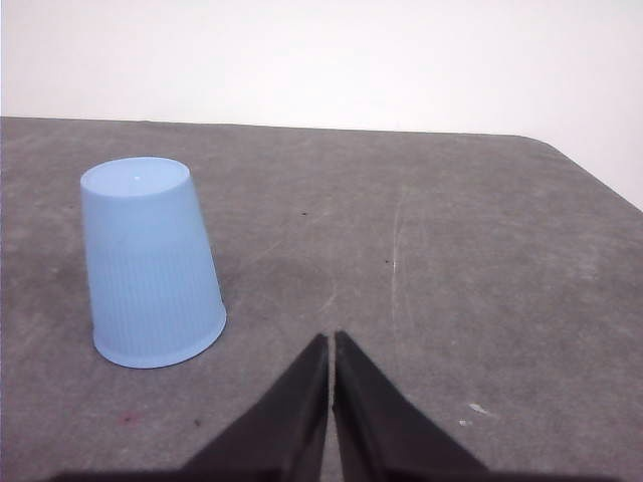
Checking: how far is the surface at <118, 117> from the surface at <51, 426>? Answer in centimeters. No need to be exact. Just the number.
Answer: 56
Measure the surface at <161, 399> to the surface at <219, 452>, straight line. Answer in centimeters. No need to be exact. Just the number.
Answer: 21
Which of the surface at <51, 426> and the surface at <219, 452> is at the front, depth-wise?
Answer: surface at <219, 452>
